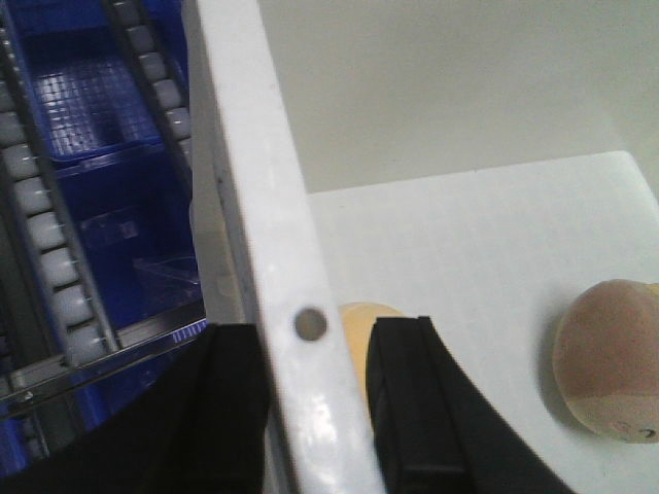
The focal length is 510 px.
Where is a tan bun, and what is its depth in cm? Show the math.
Location: (604, 359)
Opposite edges: (605, 282), (605, 435)
Span in the image = 435 − 282 = 153 px
Physical span ≈ 8.7 cm
Distance = focal length × physical span ÷ span in the image = 510 × 8.7 ÷ 153 = 29.0 cm
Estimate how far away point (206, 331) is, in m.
0.101
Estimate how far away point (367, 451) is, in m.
0.079
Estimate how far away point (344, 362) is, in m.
0.085
